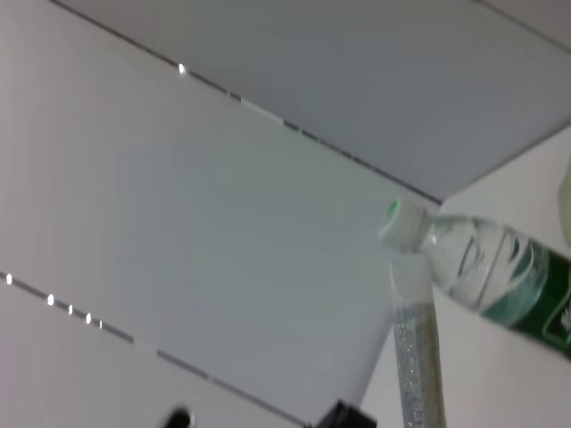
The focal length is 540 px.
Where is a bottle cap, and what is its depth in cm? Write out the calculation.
Pixel: (407, 222)
Endpoints: (395, 249), (413, 203)
Span in pixels = √((413 - 395)² + (249 - 203)²) = 49 px
True span ≈ 3.1 cm
Distance from the camera = focal length × true span / span in pixels = 540 × 3.1 / 49 = 34.2 cm
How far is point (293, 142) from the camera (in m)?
0.87
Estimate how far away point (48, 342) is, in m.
0.77
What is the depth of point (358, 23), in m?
0.59
